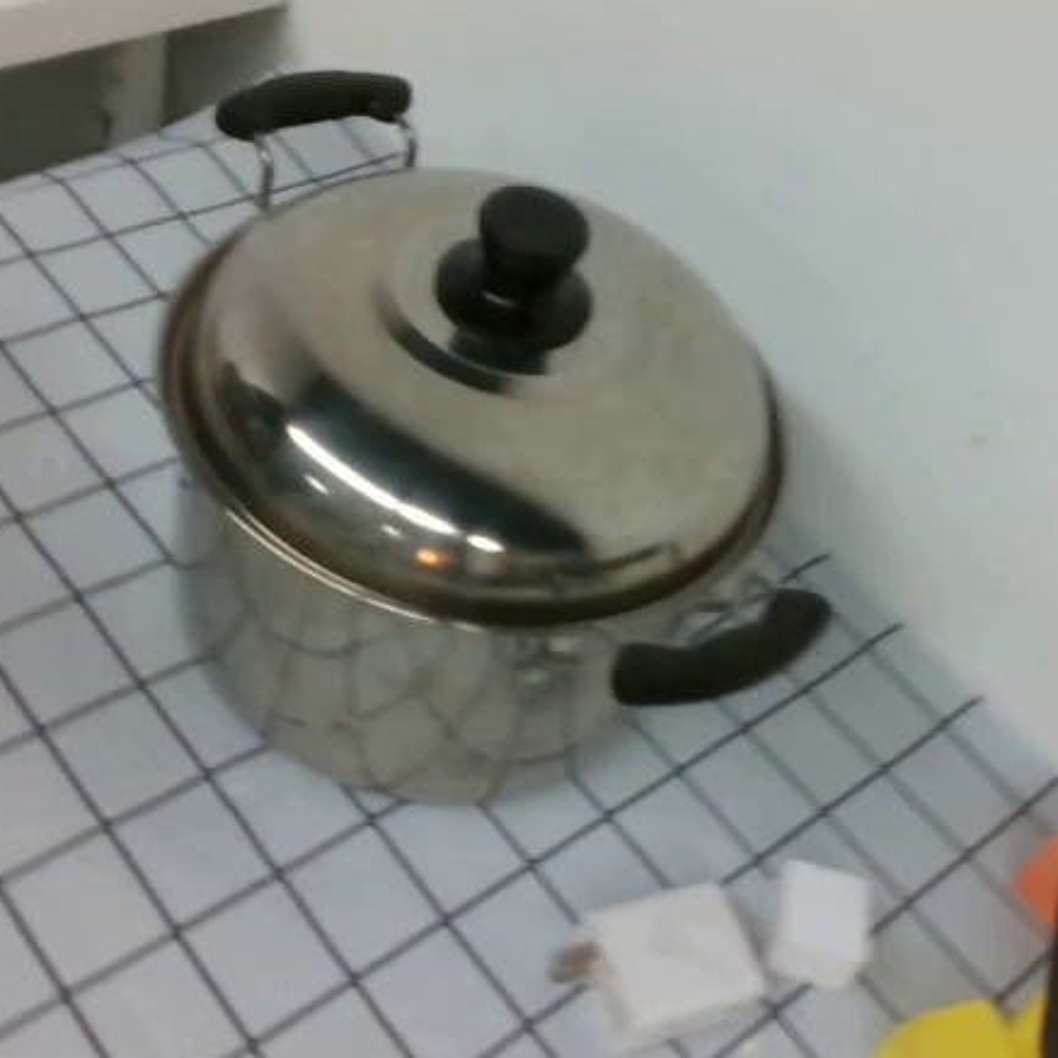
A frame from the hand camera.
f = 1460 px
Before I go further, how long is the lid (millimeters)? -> 221
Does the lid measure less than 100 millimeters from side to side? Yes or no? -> No
